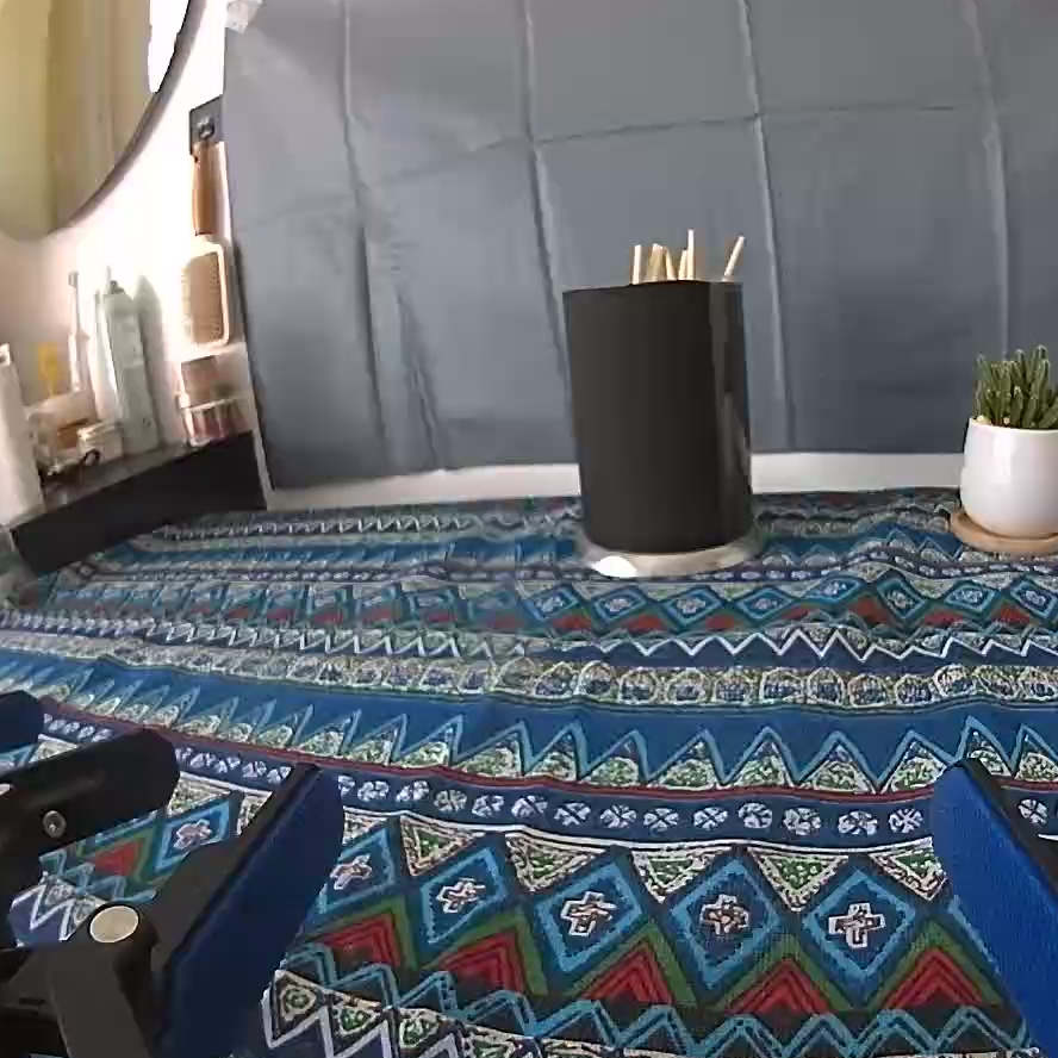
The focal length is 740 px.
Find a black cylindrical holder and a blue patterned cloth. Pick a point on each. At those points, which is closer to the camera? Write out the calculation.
Black cylindrical holder: pixel (659, 374), depth ≈ 38.9 cm
Blue patterned cloth: pixel (639, 993), depth ≈ 15.4 cm
Comparison: 15.4 < 38.9
Closer to the camera: blue patterned cloth
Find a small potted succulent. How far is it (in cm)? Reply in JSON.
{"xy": [1022, 445], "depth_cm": 37.9}
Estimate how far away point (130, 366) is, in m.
0.749
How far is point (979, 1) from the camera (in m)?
0.452
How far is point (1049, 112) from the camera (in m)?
0.475
